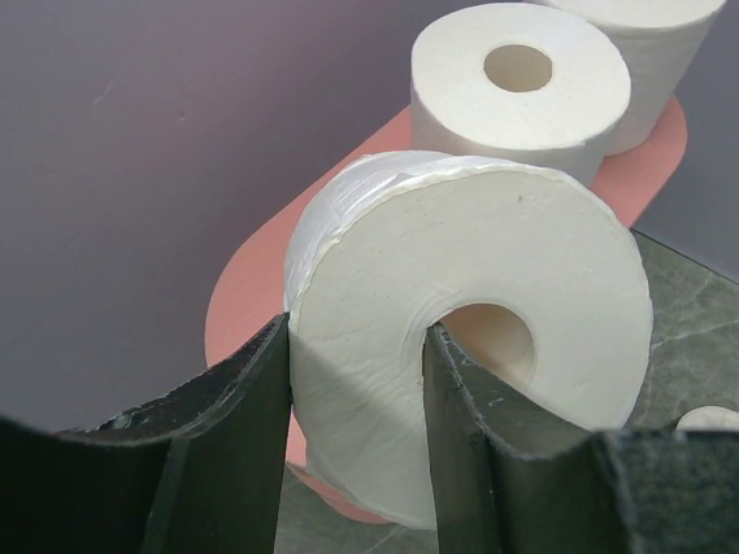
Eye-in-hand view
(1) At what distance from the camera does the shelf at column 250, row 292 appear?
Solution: About 11.8 inches.
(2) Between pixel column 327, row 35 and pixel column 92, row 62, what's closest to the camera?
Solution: Pixel column 92, row 62.
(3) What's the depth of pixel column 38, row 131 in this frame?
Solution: About 9.8 inches.
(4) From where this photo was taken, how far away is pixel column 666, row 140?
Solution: About 13.9 inches.
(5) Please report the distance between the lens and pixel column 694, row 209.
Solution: About 25.9 inches.
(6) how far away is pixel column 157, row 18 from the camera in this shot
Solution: About 10.4 inches.
